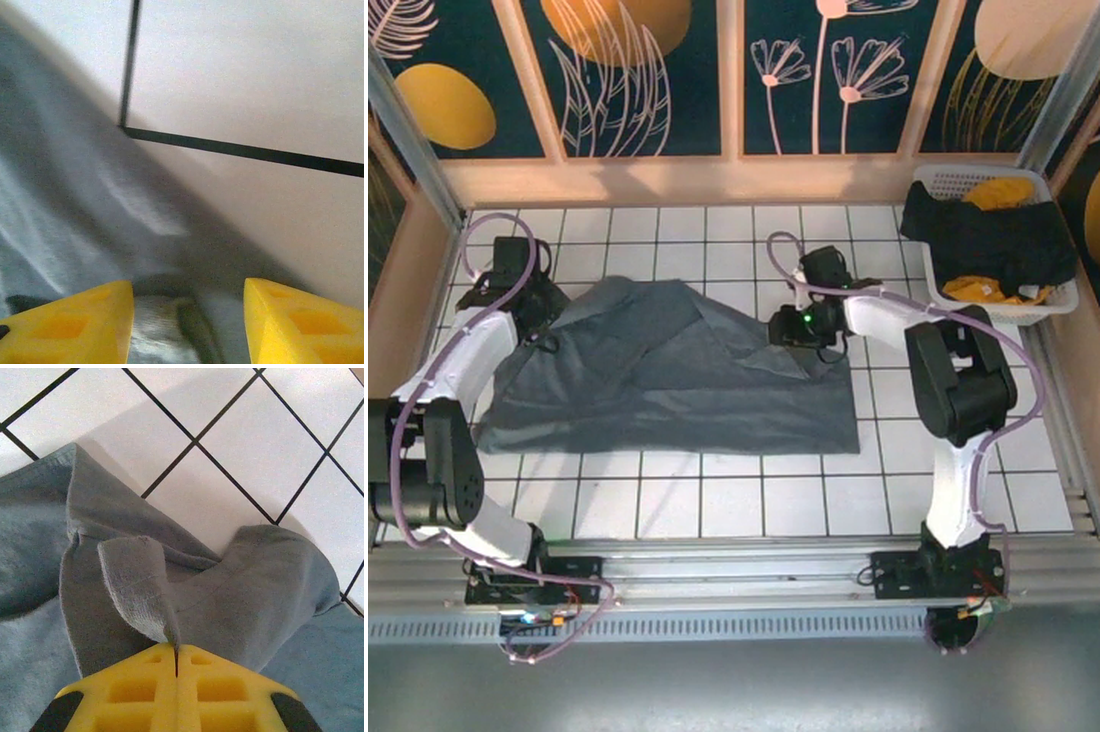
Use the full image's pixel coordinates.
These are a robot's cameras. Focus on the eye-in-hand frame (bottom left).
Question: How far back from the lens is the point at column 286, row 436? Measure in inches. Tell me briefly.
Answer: Maybe 11.1 inches.

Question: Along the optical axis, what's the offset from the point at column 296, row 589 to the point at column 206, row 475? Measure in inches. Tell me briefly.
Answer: by 1.5 inches

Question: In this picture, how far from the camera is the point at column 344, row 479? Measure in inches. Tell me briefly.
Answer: 11.9 inches.

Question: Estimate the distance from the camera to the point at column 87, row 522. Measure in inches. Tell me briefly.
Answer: Depth: 7.4 inches.

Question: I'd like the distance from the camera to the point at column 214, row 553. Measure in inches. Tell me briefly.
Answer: 9.4 inches from the camera.

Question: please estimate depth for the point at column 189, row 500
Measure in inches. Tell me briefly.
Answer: About 9.4 inches.

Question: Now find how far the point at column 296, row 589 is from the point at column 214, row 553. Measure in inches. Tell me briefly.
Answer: Around 2.6 inches, point to point.

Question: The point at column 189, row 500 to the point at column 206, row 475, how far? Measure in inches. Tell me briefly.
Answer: roughly 1.1 inches

